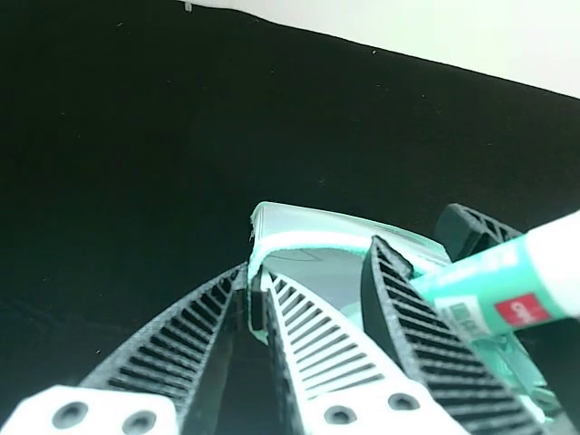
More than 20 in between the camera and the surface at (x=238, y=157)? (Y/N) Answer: N
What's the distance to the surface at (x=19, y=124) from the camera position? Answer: 29.6 cm
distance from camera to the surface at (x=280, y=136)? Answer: 31.7 cm
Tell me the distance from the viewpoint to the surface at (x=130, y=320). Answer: 27.5 cm
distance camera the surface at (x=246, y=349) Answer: 27.9 cm
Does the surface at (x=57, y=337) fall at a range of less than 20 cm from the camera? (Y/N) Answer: N
